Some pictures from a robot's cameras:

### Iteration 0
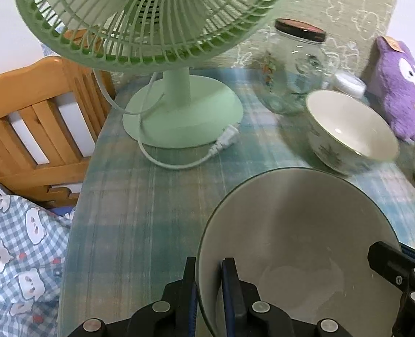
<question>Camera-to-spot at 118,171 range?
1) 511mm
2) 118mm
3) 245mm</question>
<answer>3</answer>

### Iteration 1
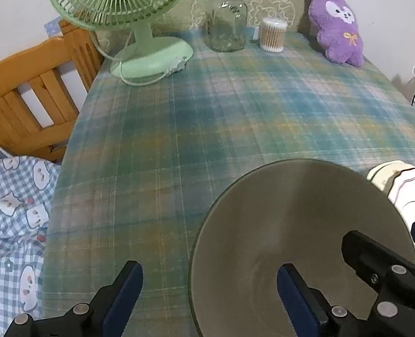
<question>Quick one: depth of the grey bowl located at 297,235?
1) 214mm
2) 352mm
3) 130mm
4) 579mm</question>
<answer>3</answer>
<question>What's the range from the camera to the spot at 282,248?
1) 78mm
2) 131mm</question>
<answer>2</answer>
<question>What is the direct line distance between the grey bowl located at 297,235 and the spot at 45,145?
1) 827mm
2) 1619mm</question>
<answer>1</answer>
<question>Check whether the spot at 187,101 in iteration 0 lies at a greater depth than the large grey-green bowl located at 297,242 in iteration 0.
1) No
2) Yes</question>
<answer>2</answer>
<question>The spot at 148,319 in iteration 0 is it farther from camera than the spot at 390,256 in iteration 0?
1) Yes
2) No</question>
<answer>2</answer>
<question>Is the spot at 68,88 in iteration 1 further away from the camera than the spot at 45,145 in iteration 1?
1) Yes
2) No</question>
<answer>2</answer>
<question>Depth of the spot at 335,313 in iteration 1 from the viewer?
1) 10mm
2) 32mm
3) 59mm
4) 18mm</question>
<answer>3</answer>
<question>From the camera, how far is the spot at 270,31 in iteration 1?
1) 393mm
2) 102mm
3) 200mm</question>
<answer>1</answer>
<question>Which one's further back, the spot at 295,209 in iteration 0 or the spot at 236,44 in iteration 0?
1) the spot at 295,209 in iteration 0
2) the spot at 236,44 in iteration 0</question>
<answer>2</answer>
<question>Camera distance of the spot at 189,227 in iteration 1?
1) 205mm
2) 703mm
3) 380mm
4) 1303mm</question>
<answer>1</answer>
